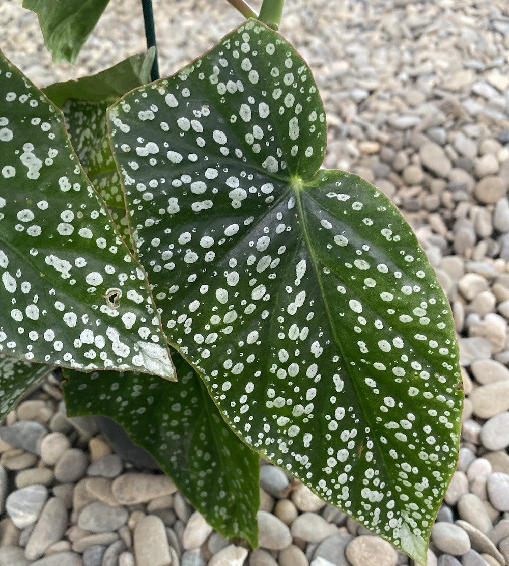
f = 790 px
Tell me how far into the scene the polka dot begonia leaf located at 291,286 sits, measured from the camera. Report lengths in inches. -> 10.4 in.
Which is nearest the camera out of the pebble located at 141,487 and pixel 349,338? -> Pixel 349,338.
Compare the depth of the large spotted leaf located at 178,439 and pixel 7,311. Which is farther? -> The large spotted leaf located at 178,439.
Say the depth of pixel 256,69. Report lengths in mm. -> 251 mm.
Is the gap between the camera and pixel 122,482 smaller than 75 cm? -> Yes.
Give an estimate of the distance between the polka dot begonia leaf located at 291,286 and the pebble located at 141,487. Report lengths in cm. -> 14.7 cm.
